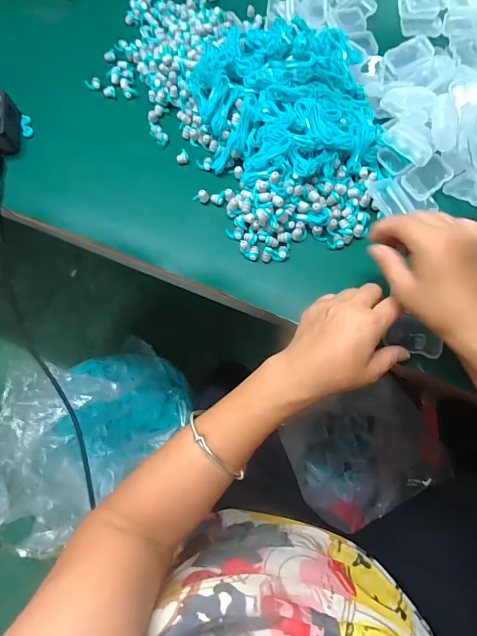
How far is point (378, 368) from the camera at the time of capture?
1.047 ft

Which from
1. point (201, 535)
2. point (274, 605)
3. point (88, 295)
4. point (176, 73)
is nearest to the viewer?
point (274, 605)

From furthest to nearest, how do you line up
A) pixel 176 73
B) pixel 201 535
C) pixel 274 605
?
pixel 176 73, pixel 201 535, pixel 274 605

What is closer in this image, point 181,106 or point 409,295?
point 409,295

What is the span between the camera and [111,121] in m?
0.51

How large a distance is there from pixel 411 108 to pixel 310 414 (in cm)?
59.4

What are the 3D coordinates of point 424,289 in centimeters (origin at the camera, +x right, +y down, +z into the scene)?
(14.5, -2.2, 28.1)

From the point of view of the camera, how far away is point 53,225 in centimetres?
44.3

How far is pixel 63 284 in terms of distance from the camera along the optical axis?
1.22 meters

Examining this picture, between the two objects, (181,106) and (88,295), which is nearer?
(181,106)

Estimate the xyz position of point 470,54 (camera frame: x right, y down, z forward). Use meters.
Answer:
(0.312, -0.354, 0.483)

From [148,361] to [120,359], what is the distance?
6.5cm

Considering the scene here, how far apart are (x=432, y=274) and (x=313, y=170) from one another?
0.590 feet

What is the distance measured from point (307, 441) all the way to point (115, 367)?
1.560 ft

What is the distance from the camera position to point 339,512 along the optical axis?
0.76m

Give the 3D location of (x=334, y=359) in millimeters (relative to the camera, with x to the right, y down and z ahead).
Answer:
(78, 34, 295)

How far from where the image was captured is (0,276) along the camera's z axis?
120.9 cm

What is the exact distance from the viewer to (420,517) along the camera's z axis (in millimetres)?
483

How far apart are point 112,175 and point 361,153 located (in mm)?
323

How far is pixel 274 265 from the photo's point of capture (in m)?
0.41

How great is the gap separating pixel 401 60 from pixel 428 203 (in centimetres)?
21.8

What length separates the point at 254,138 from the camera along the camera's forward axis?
415mm

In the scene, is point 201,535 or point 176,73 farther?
point 176,73
